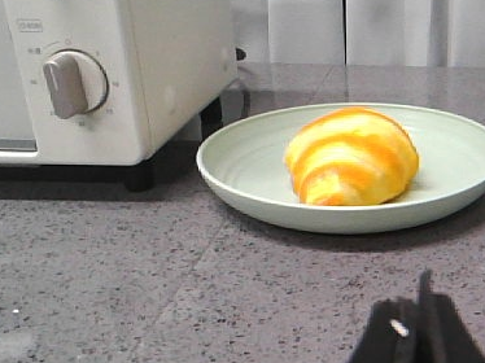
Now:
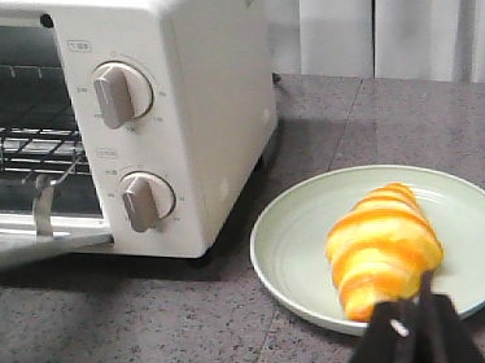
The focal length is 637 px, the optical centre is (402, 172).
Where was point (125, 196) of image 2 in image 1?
[46, 69]
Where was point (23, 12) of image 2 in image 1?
out of view
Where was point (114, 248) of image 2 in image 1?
[37, 155]
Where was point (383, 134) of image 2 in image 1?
[354, 100]
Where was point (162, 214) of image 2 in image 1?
[93, 104]
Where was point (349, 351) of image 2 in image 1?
[310, 252]
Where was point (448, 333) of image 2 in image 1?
on the gripper
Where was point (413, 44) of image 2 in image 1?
[386, 28]
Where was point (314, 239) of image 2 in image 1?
[274, 165]
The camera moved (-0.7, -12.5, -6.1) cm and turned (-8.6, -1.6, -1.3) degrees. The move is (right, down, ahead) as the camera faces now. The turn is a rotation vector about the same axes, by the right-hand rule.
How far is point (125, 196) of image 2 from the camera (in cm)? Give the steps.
Same point in image 1: (46, 69)
Lens distortion: small
Without the rotation = (46, 69) rotated by (8.6, 1.6, 1.3) degrees = (60, -38)
Parallax in y = -38 - 196 = -234 px
Pixels from centre = -38 - 172 = -210 px
Depth = (focal length * move down - pixels from centre * move ahead) / parallax = (637 * (-12.5) - (-210) * (-6.1)) / (-234) = (-7962.5 - 1281) / (-234) = -9243.5 / (-234) = 39.5 cm
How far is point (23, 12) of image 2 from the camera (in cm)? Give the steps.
Same point in image 1: out of view, so can't triangulate
Depth by eye: about 35.6 cm
